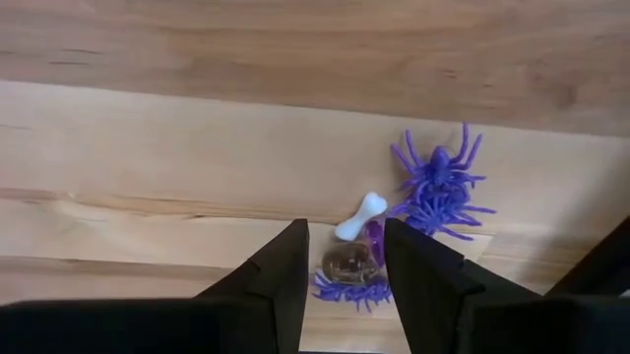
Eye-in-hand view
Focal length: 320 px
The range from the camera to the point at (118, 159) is eleven centimetres.
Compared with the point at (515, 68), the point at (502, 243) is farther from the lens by five centimetres.
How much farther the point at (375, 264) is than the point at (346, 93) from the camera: five centimetres.
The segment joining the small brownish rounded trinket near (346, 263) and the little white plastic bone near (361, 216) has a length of three centimetres.
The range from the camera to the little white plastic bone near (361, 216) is thirteen centimetres.
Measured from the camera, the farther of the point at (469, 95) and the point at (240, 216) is the point at (240, 216).
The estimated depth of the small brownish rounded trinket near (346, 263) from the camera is fourteen centimetres.
